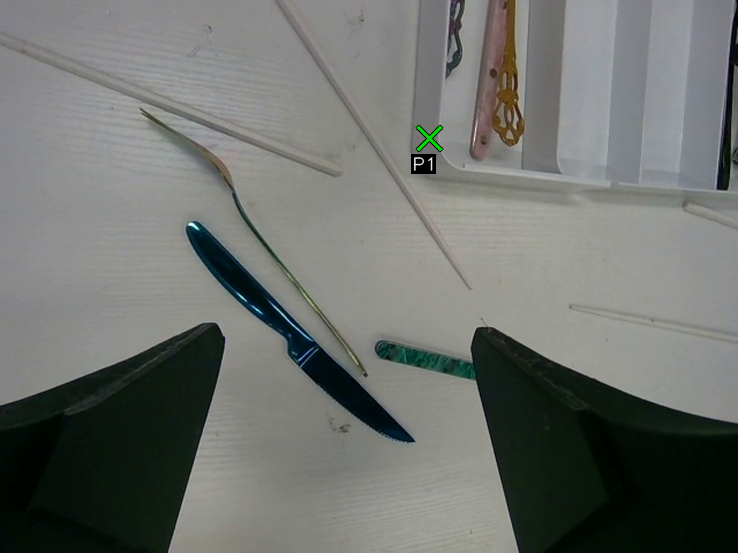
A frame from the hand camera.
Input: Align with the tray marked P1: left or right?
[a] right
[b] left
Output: a
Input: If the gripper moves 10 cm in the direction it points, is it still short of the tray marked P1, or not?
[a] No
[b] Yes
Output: b
